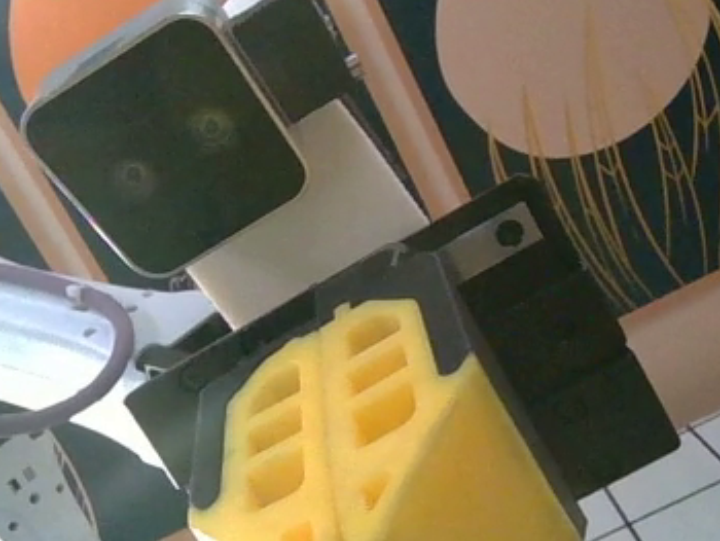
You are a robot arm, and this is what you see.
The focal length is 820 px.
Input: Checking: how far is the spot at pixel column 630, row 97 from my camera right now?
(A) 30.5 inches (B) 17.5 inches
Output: A
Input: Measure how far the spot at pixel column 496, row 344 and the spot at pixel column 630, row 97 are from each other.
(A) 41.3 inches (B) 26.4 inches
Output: B
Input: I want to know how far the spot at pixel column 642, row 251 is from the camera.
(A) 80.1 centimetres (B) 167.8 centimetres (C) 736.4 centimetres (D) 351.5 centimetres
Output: A
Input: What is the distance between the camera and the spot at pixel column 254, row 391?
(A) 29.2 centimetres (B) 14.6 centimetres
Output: B
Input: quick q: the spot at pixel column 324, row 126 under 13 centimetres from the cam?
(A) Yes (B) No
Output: B
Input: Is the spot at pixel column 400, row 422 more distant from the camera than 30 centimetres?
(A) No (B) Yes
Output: A
